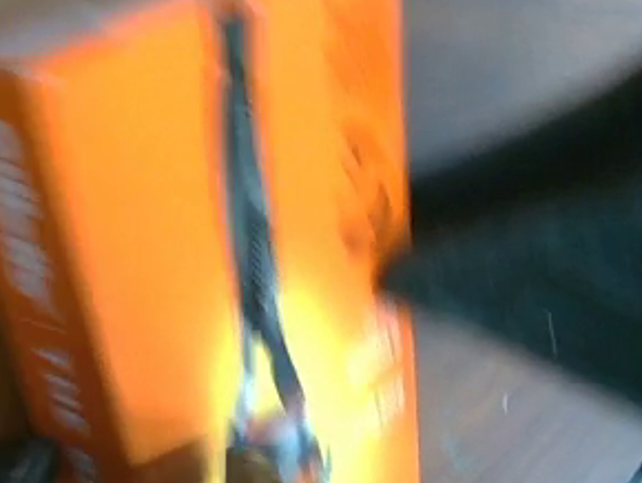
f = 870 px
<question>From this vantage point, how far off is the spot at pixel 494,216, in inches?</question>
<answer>The spot at pixel 494,216 is at a depth of 7.8 inches.</answer>
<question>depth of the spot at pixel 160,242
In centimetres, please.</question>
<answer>The camera sees the spot at pixel 160,242 at a depth of 13.3 centimetres.</answer>
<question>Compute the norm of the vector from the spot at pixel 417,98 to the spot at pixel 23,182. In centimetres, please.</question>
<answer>The distance of the spot at pixel 417,98 from the spot at pixel 23,182 is about 16.3 centimetres.</answer>
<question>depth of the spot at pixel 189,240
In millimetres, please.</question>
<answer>In this image, the depth of the spot at pixel 189,240 is roughly 139 millimetres.</answer>
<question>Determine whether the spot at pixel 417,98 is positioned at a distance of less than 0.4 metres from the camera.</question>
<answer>yes</answer>
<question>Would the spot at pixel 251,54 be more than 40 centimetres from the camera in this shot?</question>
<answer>no</answer>
